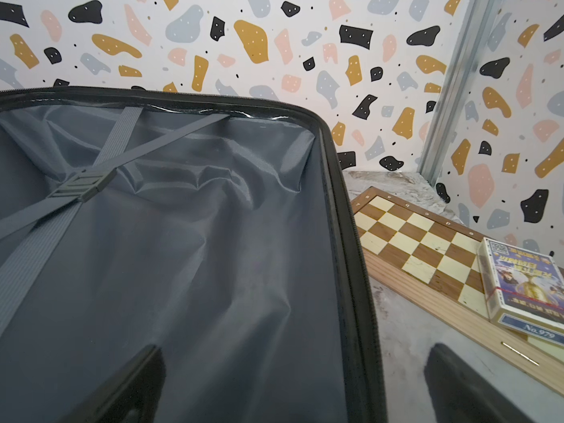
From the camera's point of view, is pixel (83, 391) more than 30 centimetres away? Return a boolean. False
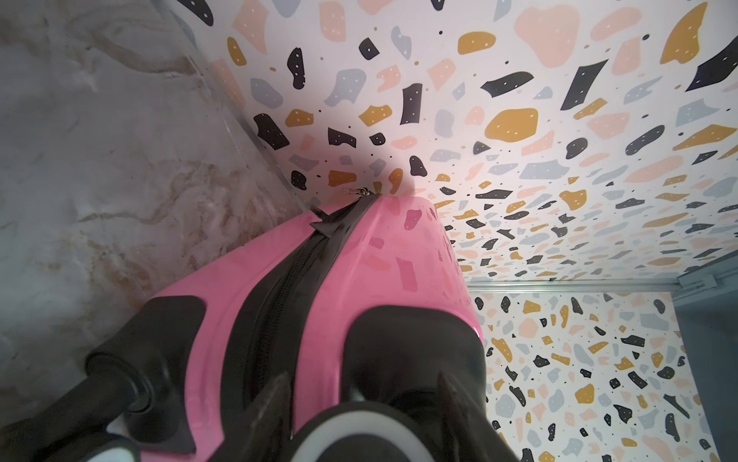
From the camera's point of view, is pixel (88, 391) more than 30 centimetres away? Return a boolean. False
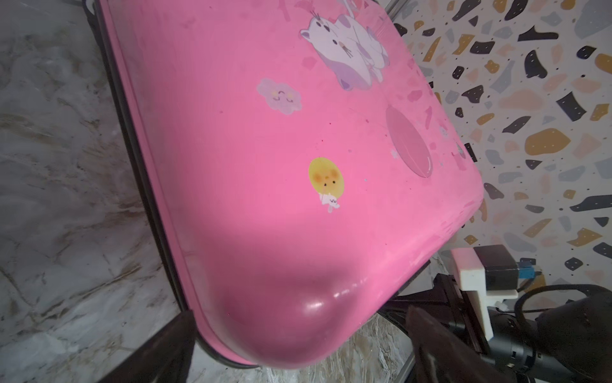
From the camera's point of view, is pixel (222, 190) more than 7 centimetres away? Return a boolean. True
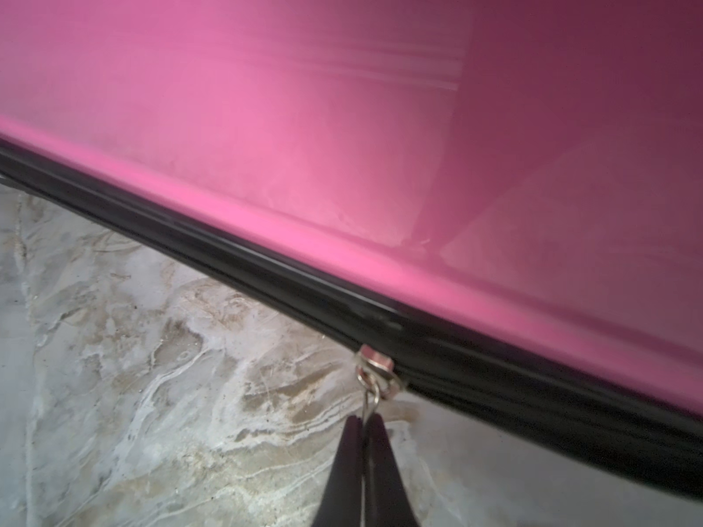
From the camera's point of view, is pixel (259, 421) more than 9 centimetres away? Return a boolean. True
